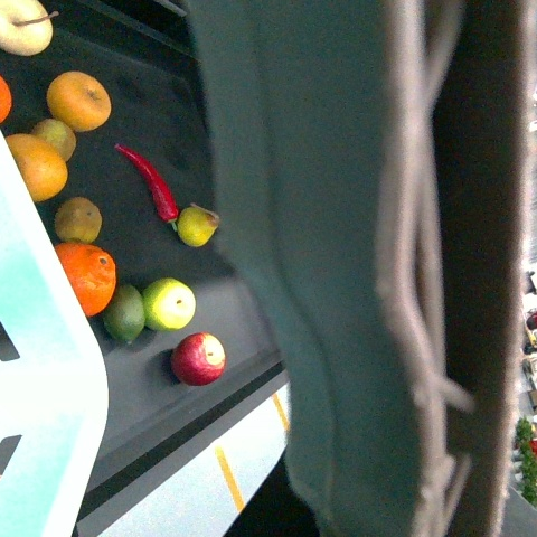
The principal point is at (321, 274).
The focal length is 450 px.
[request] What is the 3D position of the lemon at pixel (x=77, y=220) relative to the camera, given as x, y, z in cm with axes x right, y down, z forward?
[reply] (-31.7, -6.8, 57.6)
